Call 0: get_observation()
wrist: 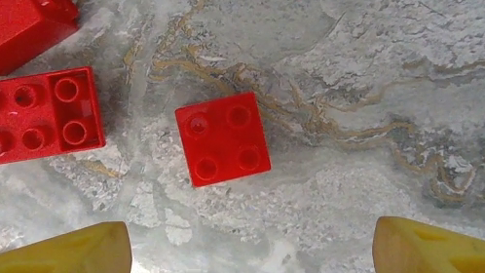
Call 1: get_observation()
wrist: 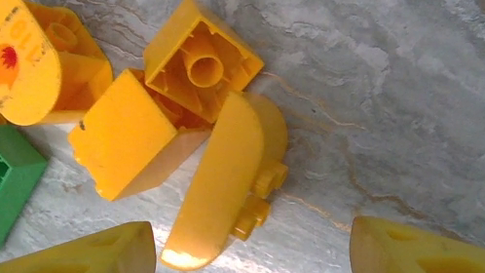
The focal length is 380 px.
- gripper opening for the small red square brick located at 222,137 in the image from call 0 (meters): 0.031
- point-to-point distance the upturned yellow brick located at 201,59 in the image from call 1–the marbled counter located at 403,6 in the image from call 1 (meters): 0.076
